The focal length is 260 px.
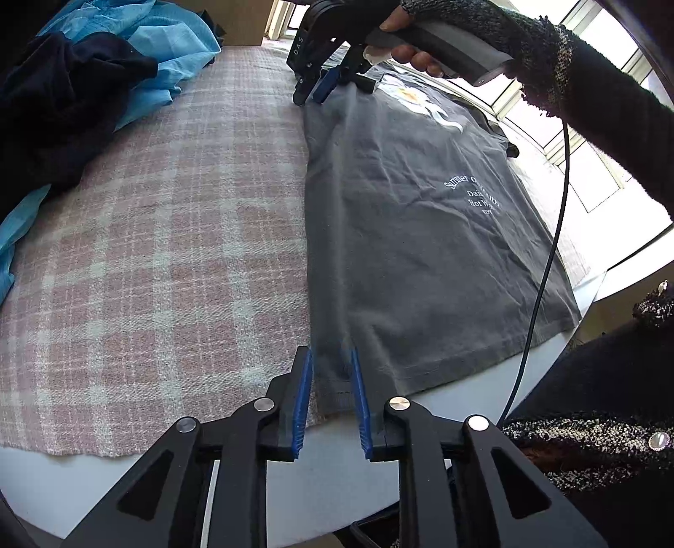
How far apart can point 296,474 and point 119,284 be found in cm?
14.7

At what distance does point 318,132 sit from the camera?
22.3 centimetres

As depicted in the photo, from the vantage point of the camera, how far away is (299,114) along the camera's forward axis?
233 millimetres

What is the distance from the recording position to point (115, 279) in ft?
0.377

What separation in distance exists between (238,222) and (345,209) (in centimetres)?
7.9

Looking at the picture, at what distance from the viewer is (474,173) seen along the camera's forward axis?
311mm

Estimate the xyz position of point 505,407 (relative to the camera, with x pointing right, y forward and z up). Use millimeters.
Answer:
(152, 176, -109)

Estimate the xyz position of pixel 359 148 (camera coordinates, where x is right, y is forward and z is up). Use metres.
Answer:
(0.025, 0.232, 0.136)

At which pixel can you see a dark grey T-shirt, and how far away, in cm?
(405, 236), 20.3 cm

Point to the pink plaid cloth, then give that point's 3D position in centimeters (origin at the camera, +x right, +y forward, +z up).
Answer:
[168,253], at (-10.0, 13.4, 1.9)

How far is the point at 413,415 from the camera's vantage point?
0.069 meters

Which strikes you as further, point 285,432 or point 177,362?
point 177,362

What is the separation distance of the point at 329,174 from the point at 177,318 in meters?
0.152

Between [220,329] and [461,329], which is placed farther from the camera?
[461,329]

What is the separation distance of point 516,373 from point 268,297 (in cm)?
23.3

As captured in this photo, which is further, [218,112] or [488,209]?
[488,209]

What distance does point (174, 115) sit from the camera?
17.9 centimetres

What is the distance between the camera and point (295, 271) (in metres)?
0.160

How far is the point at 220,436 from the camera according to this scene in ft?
0.201

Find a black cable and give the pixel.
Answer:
[547,269]
